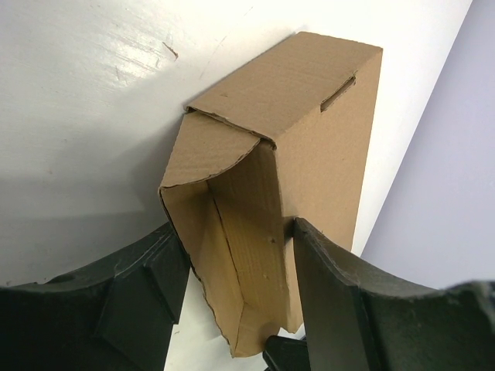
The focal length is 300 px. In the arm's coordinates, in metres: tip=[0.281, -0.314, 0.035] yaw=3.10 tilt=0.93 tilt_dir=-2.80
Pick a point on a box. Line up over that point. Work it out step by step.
Box: pixel (271, 148)
Spot straight below the gripper: (241, 221)
Gap right in the picture: about -0.007 m (as if seen from straight overhead; perspective puts the point's pixel right of the landing spot)
Gap up in the picture: about 0.049 m
Picture right, in the arm's axes = (cos(yaw), sin(yaw)) = (cos(3.10), sin(3.10)) = (-0.999, 0.042)
Picture up, in the arm's axes = (-sin(yaw), cos(yaw)) = (-0.042, -0.999)
Move = gap right * picture right + gap up * picture up = -0.007 * (-0.999, 0.042) + 0.049 * (-0.042, -0.999) = (0.005, -0.049) m
New position = tip + move = (0.281, -0.314) + (0.005, -0.049) = (0.286, -0.363) m
Distance to move = sqrt(0.005^2 + (-0.049)^2) = 0.049 m
Lined up before moving (within 0.02 m)? 0.049 >= 0.02, so no
